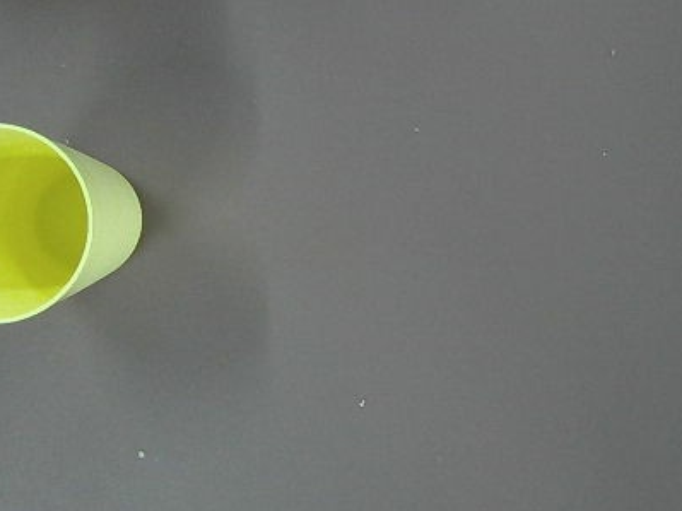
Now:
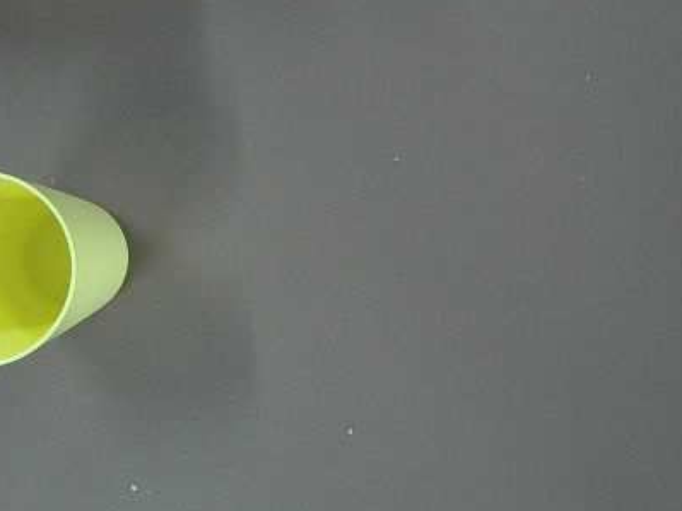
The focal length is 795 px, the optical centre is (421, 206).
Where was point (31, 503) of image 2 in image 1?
[37, 467]
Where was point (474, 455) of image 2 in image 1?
[486, 431]
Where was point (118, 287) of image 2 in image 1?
[132, 251]
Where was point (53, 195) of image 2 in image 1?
[72, 153]
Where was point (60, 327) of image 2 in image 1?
[73, 288]
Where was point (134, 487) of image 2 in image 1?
[141, 455]
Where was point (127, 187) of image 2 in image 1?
[142, 150]
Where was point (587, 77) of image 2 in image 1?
[612, 52]
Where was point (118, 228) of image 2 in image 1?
[133, 191]
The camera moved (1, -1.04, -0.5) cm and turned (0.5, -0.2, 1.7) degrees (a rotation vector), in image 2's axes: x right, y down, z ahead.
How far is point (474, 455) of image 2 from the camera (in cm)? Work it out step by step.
In image 1: (486, 431)
Lens distortion: small
With the camera's turn undone = (486, 431) rotated by (-0.5, 0.2, -1.7) degrees = (496, 437)
Disparity in x = 496 - 474 = 22 px
Pixels from centre = 496 - 421 = 75 px
Depth = (focal length * move right - pixels from centre * move ahead) / disparity = (795 * 1 - 75 * (-0.5)) / 22 = (795 - (-37.5)) / 22 = 832.5 / 22 = 37.8 cm
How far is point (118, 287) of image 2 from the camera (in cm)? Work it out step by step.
In image 1: (132, 251)
Lens distortion: small
With the camera's turn undone = (132, 251) rotated by (-0.5, 0.2, -1.7) degrees = (137, 266)
Disparity in y = 266 - 287 = -21 px
Pixels from centre = 266 - 206 = 60 px
Depth = (focal length * move down - pixels from centre * move ahead) / disparity = (795 * (-1.04) - 60 * (-0.5)) / (-21) = (-826.8 - (-30)) / (-21) = -796.8 / (-21) = 37.9 cm
